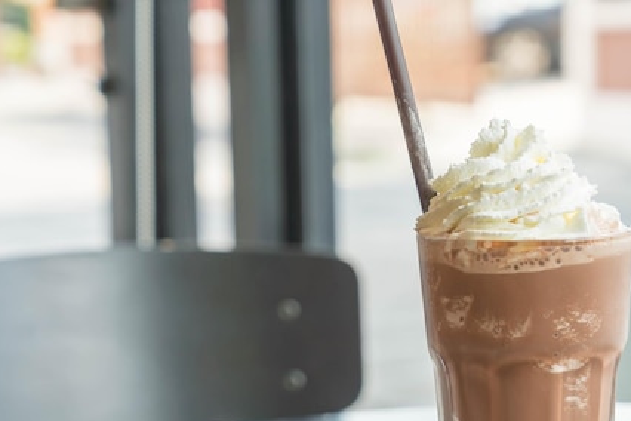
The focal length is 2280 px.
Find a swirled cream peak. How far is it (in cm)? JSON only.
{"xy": [516, 193], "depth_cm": 94.6}
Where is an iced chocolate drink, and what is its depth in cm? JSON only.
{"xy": [525, 353], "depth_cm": 94.9}
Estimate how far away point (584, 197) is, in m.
0.952
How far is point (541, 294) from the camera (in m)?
0.941
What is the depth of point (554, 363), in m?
0.955
